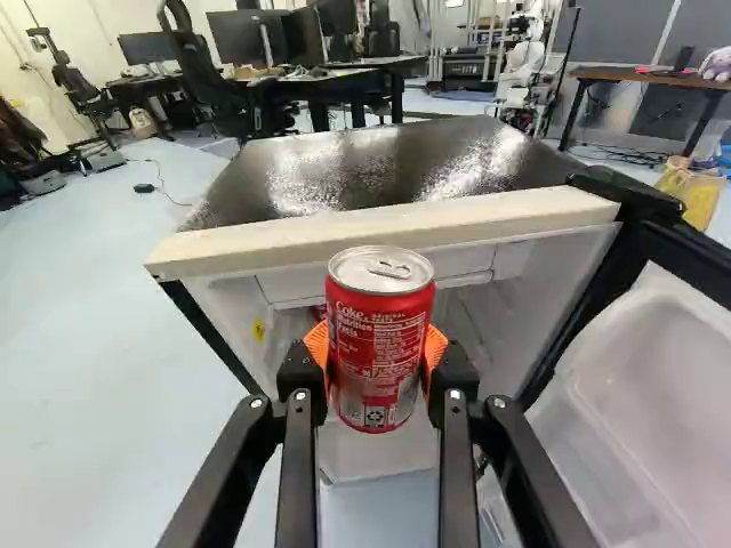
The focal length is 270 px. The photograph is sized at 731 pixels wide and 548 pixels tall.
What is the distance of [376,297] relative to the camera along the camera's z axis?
0.126m

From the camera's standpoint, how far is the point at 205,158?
10.326 feet

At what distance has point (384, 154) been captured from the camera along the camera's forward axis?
40.4 centimetres

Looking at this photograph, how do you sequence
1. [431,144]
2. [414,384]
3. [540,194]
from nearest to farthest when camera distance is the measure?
1. [414,384]
2. [540,194]
3. [431,144]

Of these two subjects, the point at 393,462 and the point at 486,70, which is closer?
the point at 393,462

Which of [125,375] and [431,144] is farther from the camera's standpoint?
[125,375]

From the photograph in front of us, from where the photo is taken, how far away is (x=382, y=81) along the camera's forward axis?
5.721 feet

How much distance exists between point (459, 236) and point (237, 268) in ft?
0.674

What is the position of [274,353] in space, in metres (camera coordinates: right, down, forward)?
(-0.155, 0.099, 0.418)

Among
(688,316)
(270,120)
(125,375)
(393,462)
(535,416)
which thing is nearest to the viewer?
(688,316)

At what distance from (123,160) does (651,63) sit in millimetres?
5554

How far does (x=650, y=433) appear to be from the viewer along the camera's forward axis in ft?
0.786

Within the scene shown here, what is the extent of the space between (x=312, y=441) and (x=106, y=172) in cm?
455.5

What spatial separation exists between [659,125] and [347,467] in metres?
3.518

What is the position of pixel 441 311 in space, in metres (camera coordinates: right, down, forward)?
(0.197, 0.068, 0.820)

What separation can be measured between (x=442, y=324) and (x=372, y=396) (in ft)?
2.328

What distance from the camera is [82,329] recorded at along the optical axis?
1.273 m

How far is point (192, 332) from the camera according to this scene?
1.206 meters

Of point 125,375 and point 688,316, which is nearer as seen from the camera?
point 688,316

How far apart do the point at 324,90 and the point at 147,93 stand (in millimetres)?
4149

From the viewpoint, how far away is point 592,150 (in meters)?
2.541

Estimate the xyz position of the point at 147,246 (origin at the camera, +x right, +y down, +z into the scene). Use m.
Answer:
(-1.520, -0.286, 1.799)

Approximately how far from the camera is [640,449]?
246 millimetres
